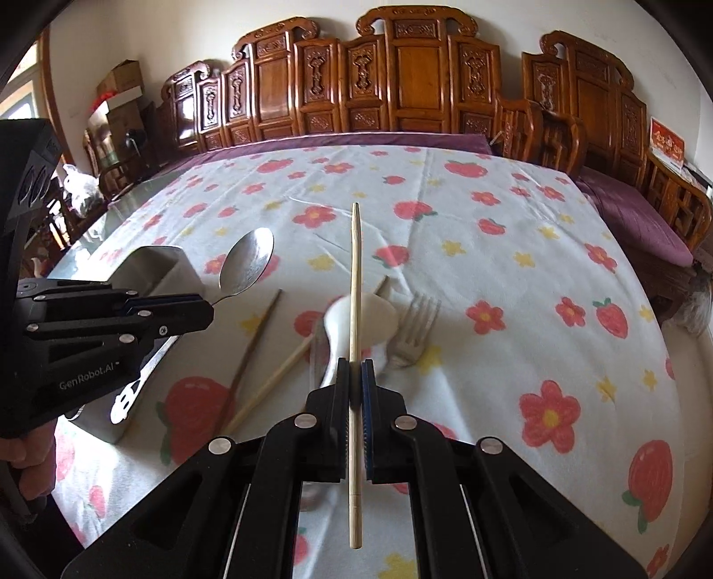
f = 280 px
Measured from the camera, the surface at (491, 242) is 27.4 centimetres away.
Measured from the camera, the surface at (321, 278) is 26.0 centimetres away.
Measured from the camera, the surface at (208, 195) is 46.5 centimetres away.
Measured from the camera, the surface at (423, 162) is 44.4 centimetres away.
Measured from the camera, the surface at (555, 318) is 19.8 centimetres away.
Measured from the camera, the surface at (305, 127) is 111.8 centimetres away.
